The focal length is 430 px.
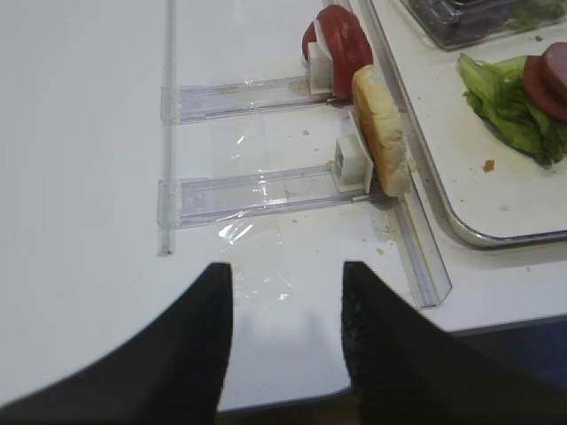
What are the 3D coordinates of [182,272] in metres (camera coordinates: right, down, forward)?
(-0.069, 0.054, 0.294)

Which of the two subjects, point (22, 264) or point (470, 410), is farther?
point (22, 264)

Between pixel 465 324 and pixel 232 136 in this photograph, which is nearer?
pixel 465 324

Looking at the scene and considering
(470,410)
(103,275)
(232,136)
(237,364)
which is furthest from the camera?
(232,136)

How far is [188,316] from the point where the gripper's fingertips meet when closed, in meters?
0.040

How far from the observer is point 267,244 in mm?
304

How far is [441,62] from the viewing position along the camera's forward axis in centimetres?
39.6

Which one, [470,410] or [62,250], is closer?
[470,410]

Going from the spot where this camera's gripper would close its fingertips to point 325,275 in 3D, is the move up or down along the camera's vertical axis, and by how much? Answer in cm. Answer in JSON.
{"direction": "down", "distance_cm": 2.8}

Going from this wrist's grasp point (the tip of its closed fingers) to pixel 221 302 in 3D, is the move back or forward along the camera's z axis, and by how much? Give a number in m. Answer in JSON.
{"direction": "back", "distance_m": 0.019}

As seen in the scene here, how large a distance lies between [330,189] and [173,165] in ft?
0.414

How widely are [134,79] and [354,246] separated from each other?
254mm

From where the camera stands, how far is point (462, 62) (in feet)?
1.262

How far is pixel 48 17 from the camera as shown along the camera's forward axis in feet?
1.501

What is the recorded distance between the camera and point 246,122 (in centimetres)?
36.7

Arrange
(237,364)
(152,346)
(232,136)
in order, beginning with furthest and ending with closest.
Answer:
(232,136) > (237,364) > (152,346)

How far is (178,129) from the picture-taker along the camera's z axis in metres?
0.365

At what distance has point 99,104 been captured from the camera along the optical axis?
384mm

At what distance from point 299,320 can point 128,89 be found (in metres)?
0.257

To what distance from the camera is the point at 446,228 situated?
0.304 m

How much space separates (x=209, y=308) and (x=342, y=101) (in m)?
0.309

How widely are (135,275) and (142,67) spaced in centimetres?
21.0

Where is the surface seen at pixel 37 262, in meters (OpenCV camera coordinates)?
(-0.170, 0.048, 0.302)

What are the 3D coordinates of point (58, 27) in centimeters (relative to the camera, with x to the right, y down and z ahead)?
(-23.1, -16.9, 44.8)

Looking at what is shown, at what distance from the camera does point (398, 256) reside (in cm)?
29.6

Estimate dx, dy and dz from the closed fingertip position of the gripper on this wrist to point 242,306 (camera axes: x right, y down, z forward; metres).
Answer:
(-0.028, 0.046, 0.159)
